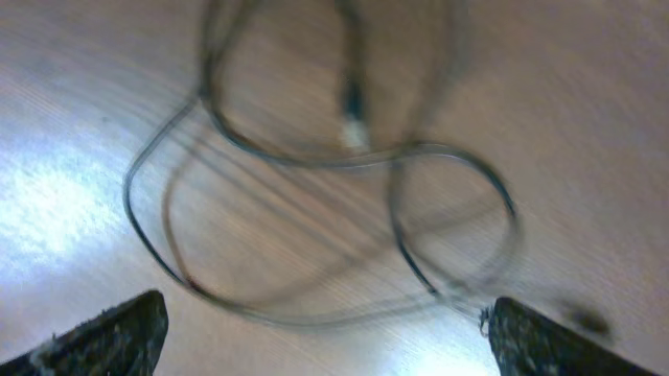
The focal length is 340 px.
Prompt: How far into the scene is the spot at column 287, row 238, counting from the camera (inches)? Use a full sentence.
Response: Looking through the camera, the spot at column 287, row 238 is about 8.0 in away.

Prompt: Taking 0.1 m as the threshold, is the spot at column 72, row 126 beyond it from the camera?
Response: yes

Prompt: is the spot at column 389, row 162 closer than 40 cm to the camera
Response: yes

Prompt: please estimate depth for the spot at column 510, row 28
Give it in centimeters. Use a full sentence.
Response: In camera coordinates, the spot at column 510, row 28 has a depth of 16.8 cm.

